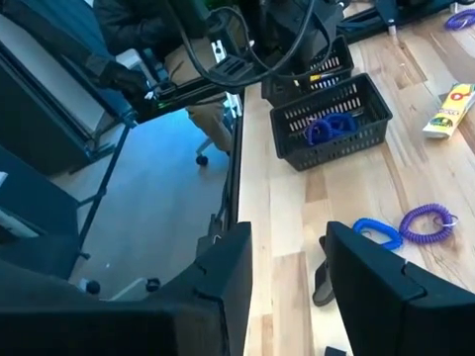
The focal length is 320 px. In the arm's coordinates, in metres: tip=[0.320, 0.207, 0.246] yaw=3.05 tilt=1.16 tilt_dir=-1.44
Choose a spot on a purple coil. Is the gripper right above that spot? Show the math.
Purple coil: pixel (437, 209)
Going straight down, the gripper lands: below the picture
Error right in the picture: about 0.078 m
Error up in the picture: about 0.157 m
Picture right, in the arm's axes = (cos(yaw), sin(yaw)) = (cos(3.05), sin(3.05)) = (-0.996, 0.091)
Picture up, in the arm's axes = (-sin(yaw), cos(yaw)) = (-0.091, -0.996)
Move = error right * picture right + error up * picture up = 0.078 * (-0.996, 0.091) + 0.157 * (-0.091, -0.996) = (-0.092, -0.149) m
Goal = tip + move = (0.320, 0.207) + (-0.092, -0.149) = (0.228, 0.058) m
Distance to move = sqrt((-0.092)^2 + (-0.149)^2) = 0.175 m
Lined up (within 0.02 m)? 0.175 >= 0.02, so no
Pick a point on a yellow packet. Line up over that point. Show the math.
Yellow packet: pixel (463, 95)
Going straight down, the gripper lands: below the picture
Error right in the picture: about 0.161 m
Error up in the picture: about 0.302 m
Picture right, in the arm's axes = (cos(yaw), sin(yaw)) = (cos(3.05), sin(3.05)) = (-0.996, 0.091)
Picture up, in the arm's axes = (-sin(yaw), cos(yaw)) = (-0.091, -0.996)
Move = error right * picture right + error up * picture up = 0.161 * (-0.996, 0.091) + 0.302 * (-0.091, -0.996) = (-0.188, -0.286) m
Goal = tip + move = (0.320, 0.207) + (-0.188, -0.286) = (0.132, -0.079) m
Distance to move = sqrt((-0.188)^2 + (-0.286)^2) = 0.342 m
Lined up before the move (within 0.02 m)? 0.342 >= 0.02, so no
